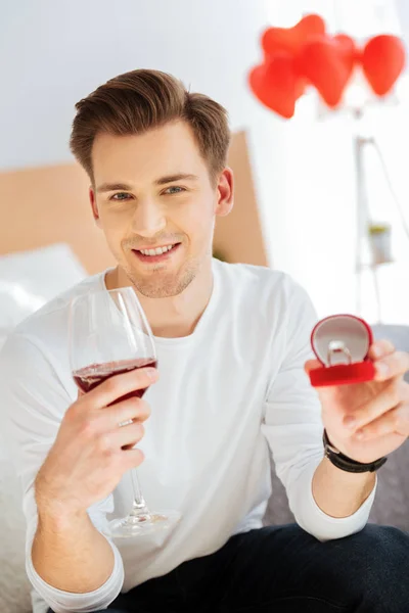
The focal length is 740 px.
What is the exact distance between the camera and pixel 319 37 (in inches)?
120

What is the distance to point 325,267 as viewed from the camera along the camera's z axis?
352 cm

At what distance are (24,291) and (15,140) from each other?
0.80 metres

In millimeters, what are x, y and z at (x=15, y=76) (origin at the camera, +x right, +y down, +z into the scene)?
(-608, -743, 2389)

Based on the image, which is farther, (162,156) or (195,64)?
(195,64)

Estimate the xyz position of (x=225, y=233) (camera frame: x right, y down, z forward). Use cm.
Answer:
(8, -26, 267)

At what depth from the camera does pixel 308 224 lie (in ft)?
11.3

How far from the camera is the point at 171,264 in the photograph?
4.00 feet

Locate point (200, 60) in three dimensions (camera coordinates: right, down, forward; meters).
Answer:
(-0.01, -0.96, 2.90)

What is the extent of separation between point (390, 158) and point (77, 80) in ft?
5.31

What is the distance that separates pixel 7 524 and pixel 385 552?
63cm

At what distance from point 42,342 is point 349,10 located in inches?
97.2

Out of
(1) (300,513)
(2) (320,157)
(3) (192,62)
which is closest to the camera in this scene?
(1) (300,513)

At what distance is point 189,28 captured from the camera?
287 centimetres

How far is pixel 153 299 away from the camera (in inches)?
49.9

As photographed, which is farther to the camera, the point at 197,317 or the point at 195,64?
the point at 195,64

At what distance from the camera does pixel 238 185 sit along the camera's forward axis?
2.79m

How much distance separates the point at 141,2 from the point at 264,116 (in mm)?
767

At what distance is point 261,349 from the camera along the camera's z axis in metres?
1.26

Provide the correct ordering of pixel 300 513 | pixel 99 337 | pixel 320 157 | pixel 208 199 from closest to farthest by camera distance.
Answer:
1. pixel 99 337
2. pixel 300 513
3. pixel 208 199
4. pixel 320 157

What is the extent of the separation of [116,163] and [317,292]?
2353mm

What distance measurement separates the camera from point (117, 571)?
101 cm

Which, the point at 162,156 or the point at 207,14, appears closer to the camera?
the point at 162,156
